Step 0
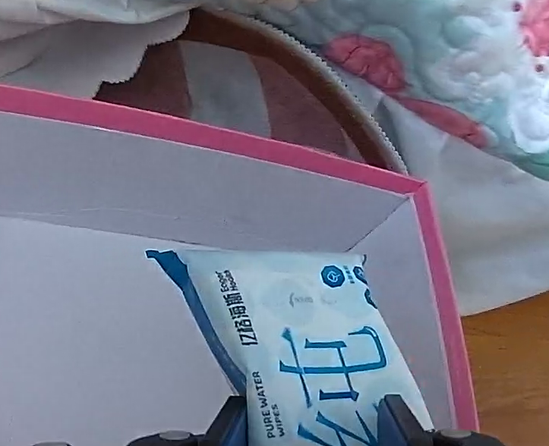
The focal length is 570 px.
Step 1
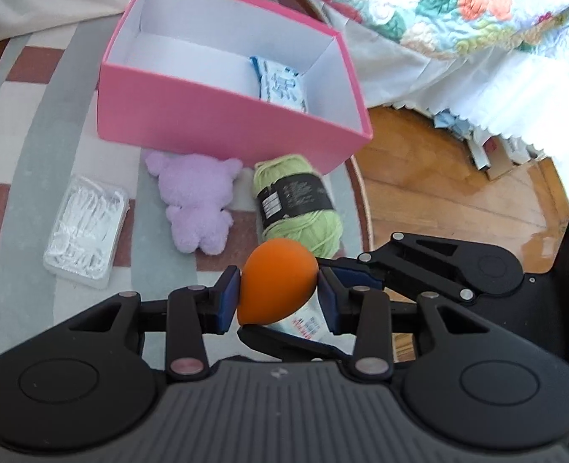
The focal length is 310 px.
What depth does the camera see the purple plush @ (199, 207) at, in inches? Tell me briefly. 11.0 inches, roughly.
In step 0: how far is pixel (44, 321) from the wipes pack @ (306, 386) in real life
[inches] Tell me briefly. About 7.7 inches apart.
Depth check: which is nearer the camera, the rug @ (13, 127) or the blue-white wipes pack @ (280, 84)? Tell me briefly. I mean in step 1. The rug is nearer the lens.
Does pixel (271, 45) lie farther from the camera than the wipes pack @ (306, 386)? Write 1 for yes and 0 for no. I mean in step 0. 1
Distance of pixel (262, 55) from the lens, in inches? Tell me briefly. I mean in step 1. Its depth is about 16.7 inches.
